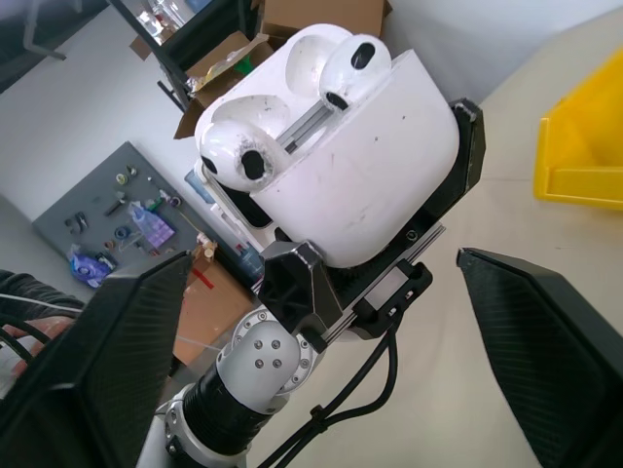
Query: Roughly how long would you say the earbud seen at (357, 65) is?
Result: 0.018m.
